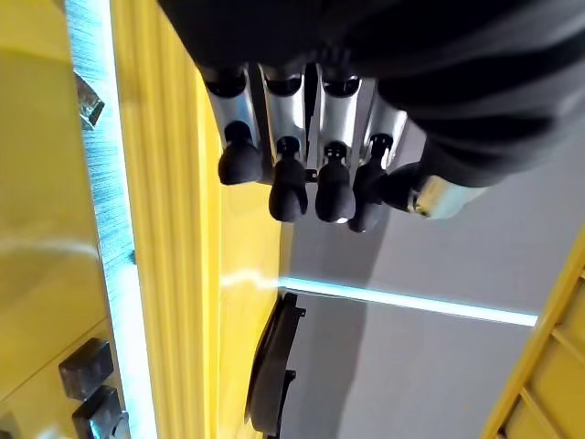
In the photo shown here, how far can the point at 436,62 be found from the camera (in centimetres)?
4.9

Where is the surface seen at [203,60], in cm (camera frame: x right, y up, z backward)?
(-2.6, 4.7, -7.7)

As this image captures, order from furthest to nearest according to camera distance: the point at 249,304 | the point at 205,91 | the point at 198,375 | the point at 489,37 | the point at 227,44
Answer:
the point at 249,304 → the point at 198,375 → the point at 205,91 → the point at 227,44 → the point at 489,37

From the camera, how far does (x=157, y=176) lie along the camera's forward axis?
0.18 meters

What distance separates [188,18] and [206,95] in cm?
10.7

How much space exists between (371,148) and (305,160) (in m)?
0.03

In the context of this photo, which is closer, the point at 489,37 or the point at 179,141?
the point at 489,37

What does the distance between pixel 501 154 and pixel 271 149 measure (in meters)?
0.09

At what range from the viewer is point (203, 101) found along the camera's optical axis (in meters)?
0.16

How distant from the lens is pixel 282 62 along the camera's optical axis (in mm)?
67

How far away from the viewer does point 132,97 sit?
16.9 centimetres

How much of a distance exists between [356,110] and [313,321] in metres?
1.02

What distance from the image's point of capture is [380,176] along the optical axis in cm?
11.8

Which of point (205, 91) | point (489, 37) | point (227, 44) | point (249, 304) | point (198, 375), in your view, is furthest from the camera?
point (249, 304)

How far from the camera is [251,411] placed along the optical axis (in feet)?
1.28

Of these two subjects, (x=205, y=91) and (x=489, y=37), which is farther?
(x=205, y=91)

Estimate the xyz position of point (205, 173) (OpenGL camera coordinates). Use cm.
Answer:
(-5.8, 3.9, -17.7)

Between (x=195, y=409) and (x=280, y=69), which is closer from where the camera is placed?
(x=280, y=69)

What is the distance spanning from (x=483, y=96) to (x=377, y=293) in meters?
0.99

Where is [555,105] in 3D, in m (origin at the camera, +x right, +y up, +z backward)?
(0.045, 0.023, -0.050)

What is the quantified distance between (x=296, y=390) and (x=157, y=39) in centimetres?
126.2

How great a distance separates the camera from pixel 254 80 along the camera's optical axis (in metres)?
0.11

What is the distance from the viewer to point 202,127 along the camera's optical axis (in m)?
0.17
